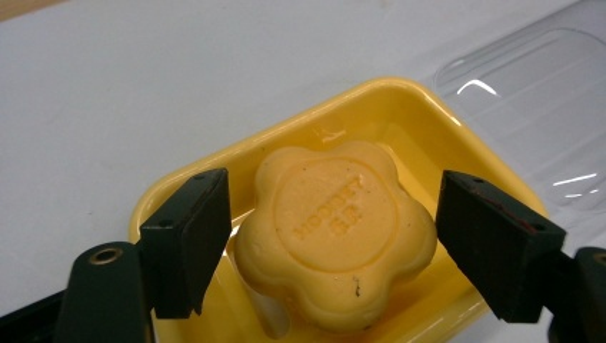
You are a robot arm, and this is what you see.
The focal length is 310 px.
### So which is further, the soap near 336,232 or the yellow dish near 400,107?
the yellow dish

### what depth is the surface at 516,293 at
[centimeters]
Maybe 6.7 cm.

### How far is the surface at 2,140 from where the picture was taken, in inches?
Its depth is about 6.6 in.

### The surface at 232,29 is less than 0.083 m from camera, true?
no

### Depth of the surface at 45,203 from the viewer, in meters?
I'd estimate 0.150 m.

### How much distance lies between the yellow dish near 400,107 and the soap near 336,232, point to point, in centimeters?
Just about 7.2 cm.

